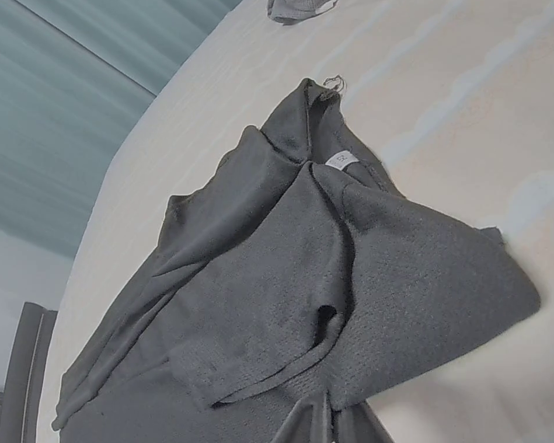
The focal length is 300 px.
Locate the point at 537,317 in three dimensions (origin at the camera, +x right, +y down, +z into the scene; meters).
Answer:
(0.087, 0.032, 0.076)

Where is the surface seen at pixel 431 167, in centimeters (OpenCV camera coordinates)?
(7.6, -2.8, 13.8)

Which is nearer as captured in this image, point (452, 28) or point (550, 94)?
point (550, 94)

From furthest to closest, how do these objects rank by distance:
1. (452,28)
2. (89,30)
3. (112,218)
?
(89,30)
(112,218)
(452,28)

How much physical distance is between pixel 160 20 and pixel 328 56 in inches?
58.58

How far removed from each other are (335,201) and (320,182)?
0.017 meters

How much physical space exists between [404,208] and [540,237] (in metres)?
0.054

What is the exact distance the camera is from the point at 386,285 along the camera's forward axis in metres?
0.104

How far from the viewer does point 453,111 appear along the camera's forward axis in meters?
0.142

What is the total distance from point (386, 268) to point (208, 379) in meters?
0.120

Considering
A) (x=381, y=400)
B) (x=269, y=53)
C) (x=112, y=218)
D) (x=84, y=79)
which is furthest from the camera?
(x=84, y=79)

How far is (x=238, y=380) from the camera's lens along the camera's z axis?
14.2cm

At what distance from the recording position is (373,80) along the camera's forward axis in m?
0.204

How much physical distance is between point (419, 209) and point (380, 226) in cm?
1.8

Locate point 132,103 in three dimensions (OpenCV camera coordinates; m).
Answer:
(-0.825, -0.664, 1.616)

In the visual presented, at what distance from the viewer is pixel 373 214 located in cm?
12.1

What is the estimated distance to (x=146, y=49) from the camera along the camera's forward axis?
1415 mm

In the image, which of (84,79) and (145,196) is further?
(84,79)

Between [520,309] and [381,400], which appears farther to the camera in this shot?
[381,400]

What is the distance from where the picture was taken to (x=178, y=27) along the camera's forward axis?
1.363 metres

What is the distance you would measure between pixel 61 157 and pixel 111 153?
14.78 inches

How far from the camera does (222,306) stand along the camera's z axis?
0.184m

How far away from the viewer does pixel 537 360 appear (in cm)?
7.0
